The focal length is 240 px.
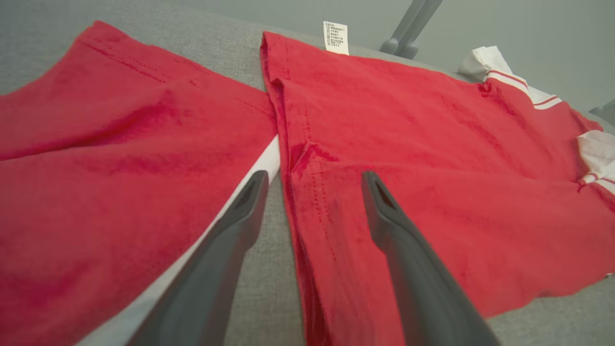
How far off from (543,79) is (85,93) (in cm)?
107.0

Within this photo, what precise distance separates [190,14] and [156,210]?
19.8 cm

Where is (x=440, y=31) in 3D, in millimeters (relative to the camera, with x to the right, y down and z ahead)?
(325, -326, 559)

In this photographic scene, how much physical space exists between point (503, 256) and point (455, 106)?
15.4 centimetres

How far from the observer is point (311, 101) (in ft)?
0.558

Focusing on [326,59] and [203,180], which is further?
[326,59]

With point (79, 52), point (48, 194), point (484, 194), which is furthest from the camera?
point (484, 194)

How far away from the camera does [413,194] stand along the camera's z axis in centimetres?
15.3

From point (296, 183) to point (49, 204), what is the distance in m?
0.106

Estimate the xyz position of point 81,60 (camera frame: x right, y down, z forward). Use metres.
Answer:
(-0.130, -0.060, 0.127)

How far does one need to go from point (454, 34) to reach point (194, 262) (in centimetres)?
73.2

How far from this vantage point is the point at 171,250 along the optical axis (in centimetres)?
9.4

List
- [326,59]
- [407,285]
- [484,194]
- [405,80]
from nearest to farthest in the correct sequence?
1. [407,285]
2. [484,194]
3. [326,59]
4. [405,80]

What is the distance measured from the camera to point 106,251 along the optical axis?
0.274 feet

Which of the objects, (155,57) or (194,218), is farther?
(155,57)

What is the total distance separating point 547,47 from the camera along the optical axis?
0.608m

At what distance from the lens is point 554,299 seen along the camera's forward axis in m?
0.152

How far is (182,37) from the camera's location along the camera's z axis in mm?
185

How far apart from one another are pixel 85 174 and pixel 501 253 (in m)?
0.241

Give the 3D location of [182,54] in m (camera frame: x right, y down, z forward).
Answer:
(-0.094, -0.083, 0.173)

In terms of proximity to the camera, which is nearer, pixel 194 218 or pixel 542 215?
pixel 194 218

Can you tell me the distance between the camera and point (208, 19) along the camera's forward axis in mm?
214

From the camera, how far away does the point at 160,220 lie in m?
0.097
